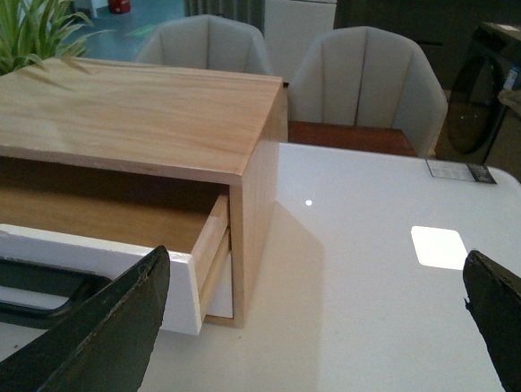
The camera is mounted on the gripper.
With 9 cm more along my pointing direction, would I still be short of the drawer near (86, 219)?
yes

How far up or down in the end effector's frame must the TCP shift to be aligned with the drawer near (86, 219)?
down by 14.0 cm

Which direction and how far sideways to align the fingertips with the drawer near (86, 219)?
left by 20.8 cm

